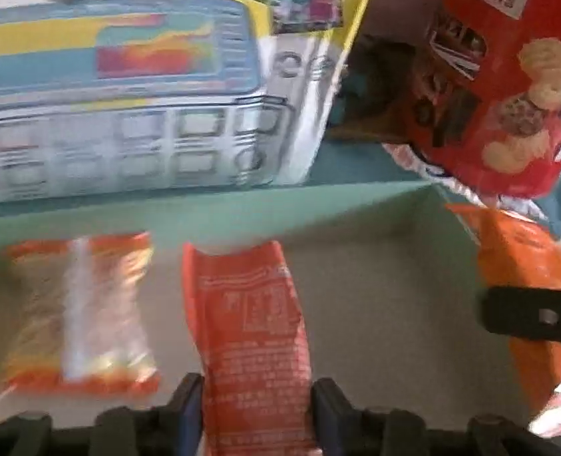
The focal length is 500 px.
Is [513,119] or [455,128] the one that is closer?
[513,119]

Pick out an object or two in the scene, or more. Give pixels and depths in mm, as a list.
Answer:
- red-orange packet [255, 365]: 144 mm
- green tray [132, 226]: 276 mm
- red packet [251, 333]: 150 mm
- yellow-and-white cardboard toy box [112, 40]: 251 mm

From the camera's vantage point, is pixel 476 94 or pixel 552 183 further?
pixel 552 183

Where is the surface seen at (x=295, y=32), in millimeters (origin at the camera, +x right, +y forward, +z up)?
(10, 280, 117)

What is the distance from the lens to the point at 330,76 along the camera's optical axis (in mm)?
311

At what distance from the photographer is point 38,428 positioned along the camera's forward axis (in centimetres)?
8.4

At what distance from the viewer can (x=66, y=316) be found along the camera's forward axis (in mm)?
226

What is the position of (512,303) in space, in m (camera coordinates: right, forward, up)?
(0.082, 0.160, -0.025)

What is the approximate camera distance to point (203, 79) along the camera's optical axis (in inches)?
11.51

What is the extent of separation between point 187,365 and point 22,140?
0.580ft

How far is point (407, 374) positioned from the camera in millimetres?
285

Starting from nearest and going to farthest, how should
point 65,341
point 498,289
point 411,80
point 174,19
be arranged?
point 498,289
point 65,341
point 174,19
point 411,80

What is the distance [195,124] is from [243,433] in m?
0.23

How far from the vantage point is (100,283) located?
0.24 m

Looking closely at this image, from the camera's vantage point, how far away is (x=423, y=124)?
0.43 meters

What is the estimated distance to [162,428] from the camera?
99 millimetres

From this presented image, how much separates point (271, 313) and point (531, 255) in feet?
0.38

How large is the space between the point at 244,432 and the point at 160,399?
0.417 feet
